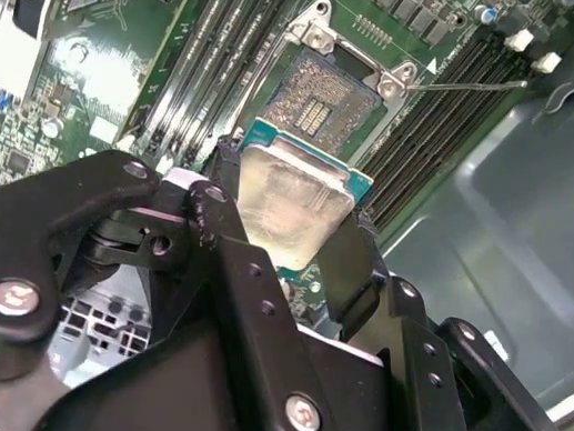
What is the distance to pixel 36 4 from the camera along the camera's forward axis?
14.6 centimetres

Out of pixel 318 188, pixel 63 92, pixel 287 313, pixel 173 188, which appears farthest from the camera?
pixel 63 92

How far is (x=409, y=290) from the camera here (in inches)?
4.81

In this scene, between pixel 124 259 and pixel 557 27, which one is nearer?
pixel 124 259

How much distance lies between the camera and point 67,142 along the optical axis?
24.4cm

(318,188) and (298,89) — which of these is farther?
(298,89)

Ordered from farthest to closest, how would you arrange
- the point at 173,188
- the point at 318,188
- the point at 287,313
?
the point at 318,188, the point at 173,188, the point at 287,313

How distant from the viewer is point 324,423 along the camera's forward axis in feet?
0.203

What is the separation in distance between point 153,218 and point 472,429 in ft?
0.282

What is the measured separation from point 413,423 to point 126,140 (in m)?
0.197

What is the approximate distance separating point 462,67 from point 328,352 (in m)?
0.199

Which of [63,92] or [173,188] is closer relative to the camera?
[173,188]

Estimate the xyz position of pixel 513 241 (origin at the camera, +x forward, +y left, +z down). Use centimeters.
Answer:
(21.2, -10.6, 1.2)

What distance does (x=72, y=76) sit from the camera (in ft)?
0.739

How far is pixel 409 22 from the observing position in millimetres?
222

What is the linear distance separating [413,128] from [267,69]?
87 mm

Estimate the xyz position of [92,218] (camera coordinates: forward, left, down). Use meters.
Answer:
(0.085, 0.038, 0.001)

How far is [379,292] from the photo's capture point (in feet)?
0.400

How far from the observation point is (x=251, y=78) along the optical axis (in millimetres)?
231

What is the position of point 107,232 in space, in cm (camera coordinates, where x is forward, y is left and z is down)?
(9.6, 4.0, 0.4)

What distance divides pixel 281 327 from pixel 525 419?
0.186 ft

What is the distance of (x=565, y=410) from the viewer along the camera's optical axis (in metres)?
0.151
